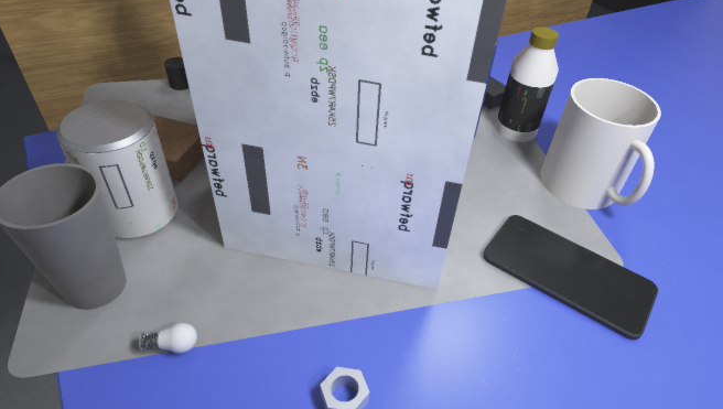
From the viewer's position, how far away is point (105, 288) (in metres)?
0.430

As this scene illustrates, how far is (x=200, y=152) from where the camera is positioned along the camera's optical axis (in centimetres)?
57.5

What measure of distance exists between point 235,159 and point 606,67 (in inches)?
25.49

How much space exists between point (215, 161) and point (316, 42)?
0.475ft

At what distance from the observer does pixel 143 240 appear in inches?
19.50

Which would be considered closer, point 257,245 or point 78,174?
point 78,174

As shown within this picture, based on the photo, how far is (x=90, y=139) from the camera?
42.6 cm

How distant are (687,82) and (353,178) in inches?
26.16

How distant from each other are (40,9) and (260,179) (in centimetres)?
62.0

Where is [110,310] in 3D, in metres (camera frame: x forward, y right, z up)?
(0.440, -0.208, -0.088)

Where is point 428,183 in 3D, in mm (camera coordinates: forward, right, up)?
(381, 50, 16)

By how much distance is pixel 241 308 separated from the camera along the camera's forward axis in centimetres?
44.5

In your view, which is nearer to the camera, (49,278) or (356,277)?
(49,278)

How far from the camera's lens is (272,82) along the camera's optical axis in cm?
35.2

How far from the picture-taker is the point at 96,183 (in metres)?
0.391

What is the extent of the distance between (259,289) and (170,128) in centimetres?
22.9

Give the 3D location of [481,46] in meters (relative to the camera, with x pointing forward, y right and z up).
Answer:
(0.300, 0.071, 0.094)

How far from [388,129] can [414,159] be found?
1.20 inches

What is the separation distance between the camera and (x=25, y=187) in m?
0.399

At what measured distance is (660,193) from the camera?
57.6cm
